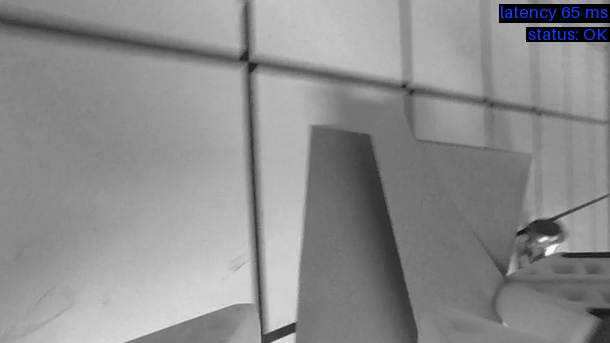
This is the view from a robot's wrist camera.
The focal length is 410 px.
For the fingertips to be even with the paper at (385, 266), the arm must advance 7.4 centimeters.
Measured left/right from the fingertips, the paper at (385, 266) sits 2.1 centimeters to the right.
